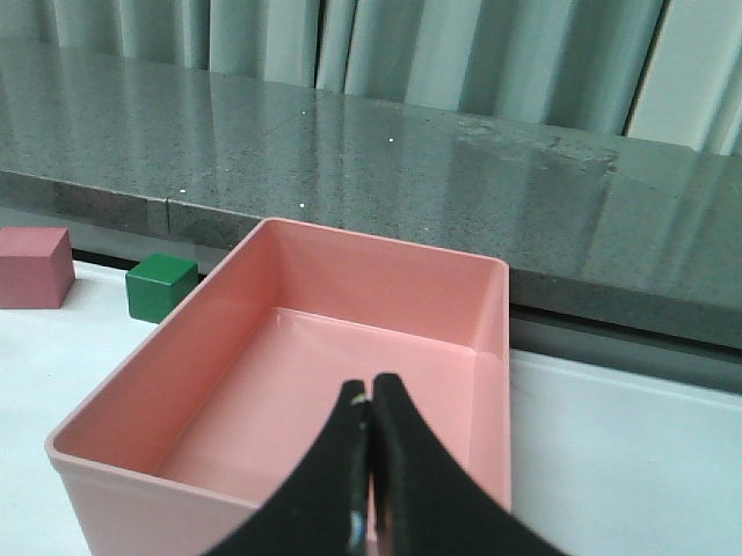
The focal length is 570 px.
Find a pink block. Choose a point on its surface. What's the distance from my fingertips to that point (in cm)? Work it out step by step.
Where the fingertips would meet: at (378, 420), depth ≈ 11.7 cm
Pink block: at (37, 271), depth ≈ 55.2 cm
Ahead = object depth − fingertip depth = 55.2 − 11.7 = 43.5 cm
Right of the fingertips ≈ -32.6 cm
Down from the fingertips ≈ -2.6 cm
Straight-line distance = √(ahead² + right² + down²) = √(43.5² + (-32.6)² + (-2.6)²) = 54.4 cm
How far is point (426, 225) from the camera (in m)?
0.596
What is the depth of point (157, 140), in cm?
71.7
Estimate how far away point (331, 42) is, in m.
0.964
